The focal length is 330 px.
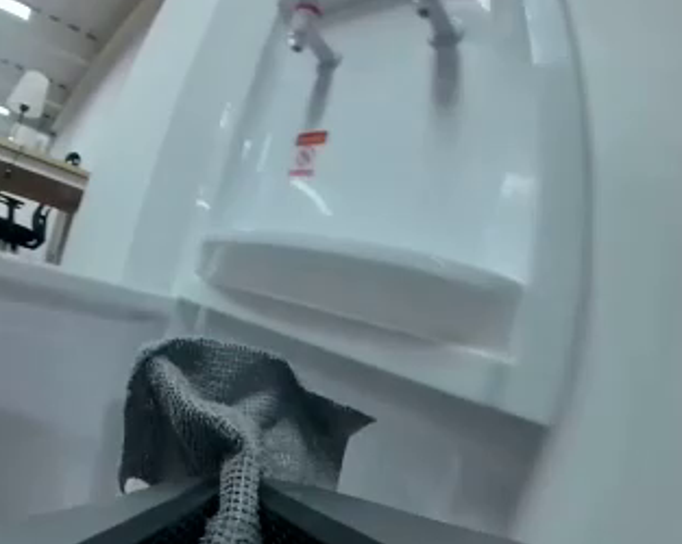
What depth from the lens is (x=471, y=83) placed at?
8.86 inches

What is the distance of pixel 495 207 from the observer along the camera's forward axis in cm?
19.4

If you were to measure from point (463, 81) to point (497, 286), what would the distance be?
0.160 metres

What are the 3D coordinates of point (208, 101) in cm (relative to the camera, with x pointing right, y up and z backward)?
(-24.7, 35.3, -59.2)

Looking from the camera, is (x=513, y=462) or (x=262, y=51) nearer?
(x=513, y=462)

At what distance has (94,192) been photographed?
28.04 inches

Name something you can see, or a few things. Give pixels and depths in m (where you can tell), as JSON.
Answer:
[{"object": "cloth", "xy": [227, 418]}, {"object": "dispenser", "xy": [412, 149], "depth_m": 0.236}]

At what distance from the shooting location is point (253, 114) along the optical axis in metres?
0.306

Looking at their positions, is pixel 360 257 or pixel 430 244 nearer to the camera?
pixel 360 257

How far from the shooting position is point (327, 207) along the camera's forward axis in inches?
10.07

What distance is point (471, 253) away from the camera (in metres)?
0.194

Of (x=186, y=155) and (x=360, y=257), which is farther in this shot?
(x=186, y=155)

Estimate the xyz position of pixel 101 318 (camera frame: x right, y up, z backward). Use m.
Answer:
(-0.201, -0.038, -0.227)

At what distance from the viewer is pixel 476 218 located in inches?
7.85

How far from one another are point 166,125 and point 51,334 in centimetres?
48.7

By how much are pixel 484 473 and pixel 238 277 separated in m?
0.198

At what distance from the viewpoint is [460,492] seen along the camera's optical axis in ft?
0.566

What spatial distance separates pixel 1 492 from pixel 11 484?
0.047 feet
